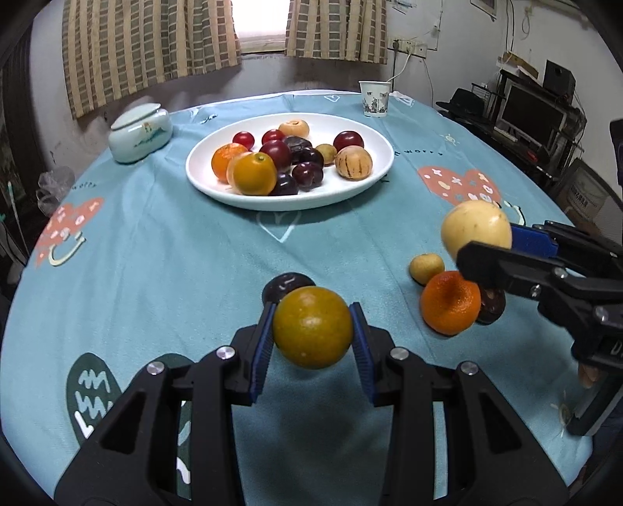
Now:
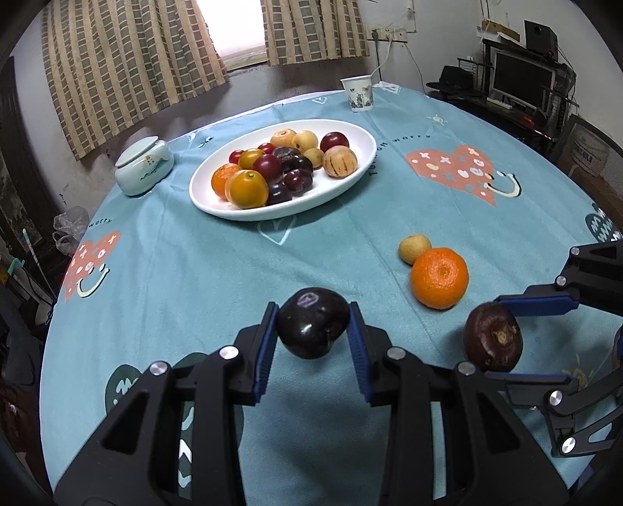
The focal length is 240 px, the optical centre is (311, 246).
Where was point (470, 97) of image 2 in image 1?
[477, 122]
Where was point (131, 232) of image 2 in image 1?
[115, 201]
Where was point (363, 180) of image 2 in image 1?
[375, 187]
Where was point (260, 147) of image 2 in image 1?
[268, 132]
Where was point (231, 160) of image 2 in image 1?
[235, 141]
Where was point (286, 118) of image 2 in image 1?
[296, 110]
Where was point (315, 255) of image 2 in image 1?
[320, 258]
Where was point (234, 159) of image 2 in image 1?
[239, 140]
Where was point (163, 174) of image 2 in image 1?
[159, 145]
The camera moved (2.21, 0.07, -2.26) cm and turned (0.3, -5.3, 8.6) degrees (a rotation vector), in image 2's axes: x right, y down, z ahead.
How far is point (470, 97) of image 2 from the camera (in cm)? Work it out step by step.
Match in image 1: (477, 122)
Lens distortion: too large to triangulate
Depth ≈ 79.4 cm
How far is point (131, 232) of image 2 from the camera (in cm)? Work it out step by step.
Match in image 1: (115, 201)
Lens distortion: too large to triangulate
Depth ≈ 28.5 cm
